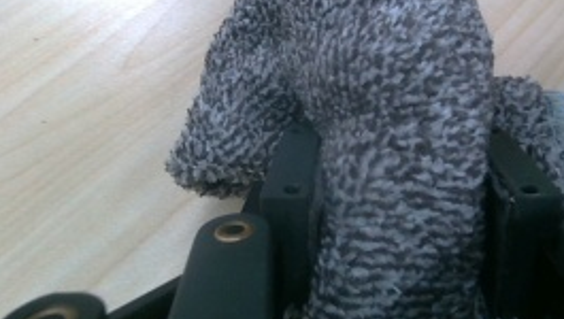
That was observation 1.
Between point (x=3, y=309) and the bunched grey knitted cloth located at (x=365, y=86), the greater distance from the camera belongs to point (x=3, y=309).
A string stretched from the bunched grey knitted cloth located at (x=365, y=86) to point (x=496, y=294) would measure four centimetres.
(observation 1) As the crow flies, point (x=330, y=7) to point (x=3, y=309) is eleven centimetres.
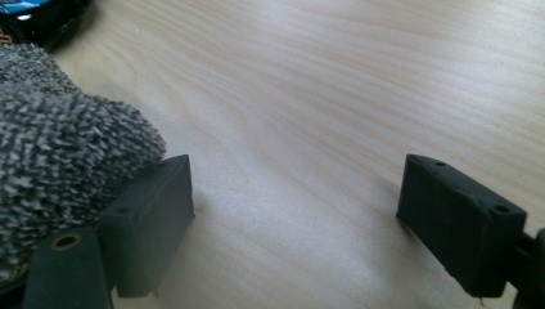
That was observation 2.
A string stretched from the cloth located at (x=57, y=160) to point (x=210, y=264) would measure six centimetres.
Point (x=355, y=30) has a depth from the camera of fifteen centimetres.
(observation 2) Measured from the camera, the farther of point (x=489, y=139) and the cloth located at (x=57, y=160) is point (x=489, y=139).
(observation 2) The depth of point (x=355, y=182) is eleven centimetres.
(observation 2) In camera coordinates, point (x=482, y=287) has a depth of six centimetres.
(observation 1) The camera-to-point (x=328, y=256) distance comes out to seven centimetres.
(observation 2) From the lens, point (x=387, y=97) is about thirteen centimetres away.
